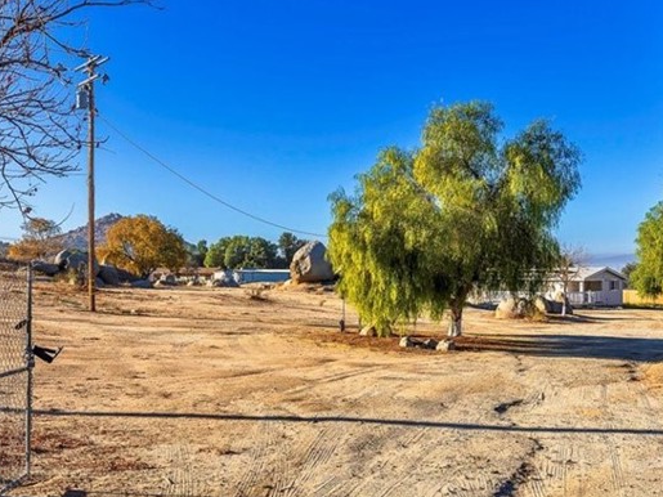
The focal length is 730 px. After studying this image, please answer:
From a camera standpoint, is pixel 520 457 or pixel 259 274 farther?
pixel 259 274

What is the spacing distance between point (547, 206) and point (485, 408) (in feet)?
38.9

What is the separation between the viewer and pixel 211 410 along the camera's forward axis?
9.67m

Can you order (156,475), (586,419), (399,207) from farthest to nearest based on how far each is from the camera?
(399,207), (586,419), (156,475)

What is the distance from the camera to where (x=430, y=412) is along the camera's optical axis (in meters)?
10.0

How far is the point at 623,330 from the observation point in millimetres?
30991

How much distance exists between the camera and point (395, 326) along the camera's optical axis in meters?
22.0

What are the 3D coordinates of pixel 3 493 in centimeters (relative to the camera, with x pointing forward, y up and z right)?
(553, -191, -256)

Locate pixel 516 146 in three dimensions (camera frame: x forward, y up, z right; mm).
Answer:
(21922, 3008, 5442)

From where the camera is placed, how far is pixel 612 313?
46267mm

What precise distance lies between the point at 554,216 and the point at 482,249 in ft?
8.72

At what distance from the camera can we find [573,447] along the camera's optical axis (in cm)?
816

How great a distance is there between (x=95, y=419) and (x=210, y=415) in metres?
1.44

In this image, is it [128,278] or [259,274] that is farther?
[259,274]

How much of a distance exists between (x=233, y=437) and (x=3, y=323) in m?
13.3

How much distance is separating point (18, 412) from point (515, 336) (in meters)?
18.8

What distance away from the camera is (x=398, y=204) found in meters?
20.9

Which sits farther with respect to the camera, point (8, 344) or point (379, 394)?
point (8, 344)

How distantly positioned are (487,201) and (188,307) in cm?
1555

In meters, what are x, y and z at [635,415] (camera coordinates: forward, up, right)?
(10.37, -2.33, 4.22)

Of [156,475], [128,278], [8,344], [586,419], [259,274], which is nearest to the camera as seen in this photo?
[156,475]

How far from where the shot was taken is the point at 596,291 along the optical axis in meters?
59.4

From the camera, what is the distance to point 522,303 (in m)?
22.3
